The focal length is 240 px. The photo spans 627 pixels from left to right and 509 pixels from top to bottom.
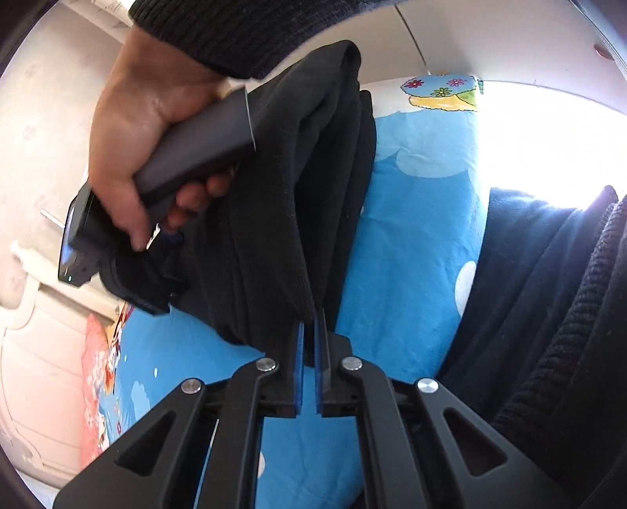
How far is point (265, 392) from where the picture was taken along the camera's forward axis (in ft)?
0.217

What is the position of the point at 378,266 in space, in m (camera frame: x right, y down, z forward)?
(0.045, 0.006, 0.158)

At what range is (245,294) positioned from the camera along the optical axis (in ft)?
0.453

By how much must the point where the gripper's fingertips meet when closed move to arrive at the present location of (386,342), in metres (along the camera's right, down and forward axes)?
(0.044, 0.016, 0.002)

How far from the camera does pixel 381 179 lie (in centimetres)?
19.3

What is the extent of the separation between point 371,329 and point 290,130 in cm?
12.6

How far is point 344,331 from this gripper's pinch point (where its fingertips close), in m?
0.032

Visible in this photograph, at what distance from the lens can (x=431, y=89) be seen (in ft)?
0.726

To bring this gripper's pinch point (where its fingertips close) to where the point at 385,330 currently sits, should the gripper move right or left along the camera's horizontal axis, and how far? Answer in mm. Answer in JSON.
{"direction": "right", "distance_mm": 44}

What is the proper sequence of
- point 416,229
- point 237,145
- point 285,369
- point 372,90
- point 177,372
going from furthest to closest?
1. point 372,90
2. point 177,372
3. point 416,229
4. point 237,145
5. point 285,369

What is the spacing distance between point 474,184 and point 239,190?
16.2cm

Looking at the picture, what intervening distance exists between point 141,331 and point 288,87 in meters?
0.422

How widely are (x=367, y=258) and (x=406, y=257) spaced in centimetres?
2.8

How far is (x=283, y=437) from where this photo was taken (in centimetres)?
13.1

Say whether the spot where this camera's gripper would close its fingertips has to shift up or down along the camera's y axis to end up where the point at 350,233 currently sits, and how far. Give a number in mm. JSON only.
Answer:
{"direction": "up", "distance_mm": 51}

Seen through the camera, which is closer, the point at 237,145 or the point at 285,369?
the point at 285,369

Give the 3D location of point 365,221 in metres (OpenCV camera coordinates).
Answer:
(0.041, -0.027, 0.182)

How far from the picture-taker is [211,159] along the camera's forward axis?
0.104 meters

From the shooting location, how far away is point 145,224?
0.114m

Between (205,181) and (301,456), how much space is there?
18.0 cm

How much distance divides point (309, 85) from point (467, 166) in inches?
5.29

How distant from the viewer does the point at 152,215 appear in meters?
0.123

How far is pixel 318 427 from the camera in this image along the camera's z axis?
0.406ft

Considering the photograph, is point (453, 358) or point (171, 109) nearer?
point (171, 109)

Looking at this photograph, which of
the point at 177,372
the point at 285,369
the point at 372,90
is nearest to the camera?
the point at 285,369

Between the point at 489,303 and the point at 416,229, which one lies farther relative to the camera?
the point at 416,229

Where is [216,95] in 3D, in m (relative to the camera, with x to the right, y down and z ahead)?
(-0.048, -0.081, 0.095)
